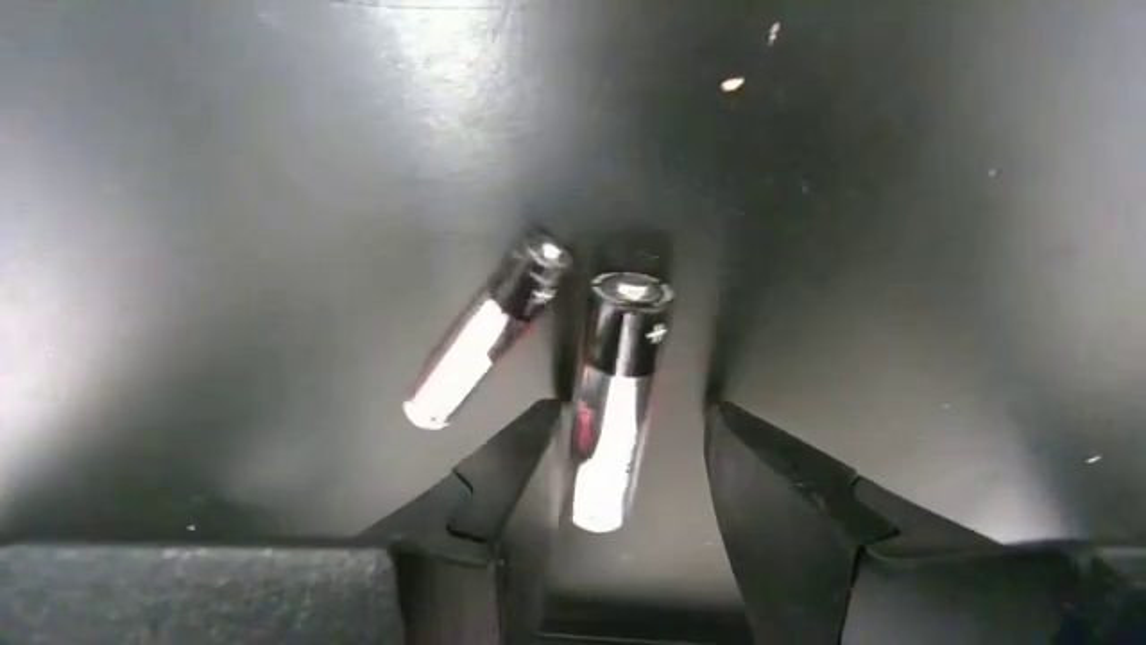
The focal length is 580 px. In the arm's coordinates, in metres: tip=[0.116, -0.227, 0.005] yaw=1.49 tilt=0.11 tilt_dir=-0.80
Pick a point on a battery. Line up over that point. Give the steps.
Battery: pixel (520, 289)
Where the gripper would land: (632, 428)
Offset right in the image ≈ -0.020 m
Offset up in the image ≈ 0.026 m
Image right, in the arm's axes = (cos(yaw), sin(yaw)) = (cos(1.49), sin(1.49)) = (0.081, 0.997)
Image up, in the arm's axes = (-sin(yaw), cos(yaw)) = (-0.997, 0.081)
Move = offset right * image right + offset up * image up = -0.020 * (0.081, 0.997) + 0.026 * (-0.997, 0.081) = (-0.028, -0.018) m
Goal = tip + move = (0.116, -0.227) + (-0.028, -0.018) = (0.088, -0.245) m
Length of the move = sqrt((-0.028)^2 + (-0.018)^2) = 0.033 m
Lined up before moving (within 0.02 m)? 0.033 >= 0.02, so no
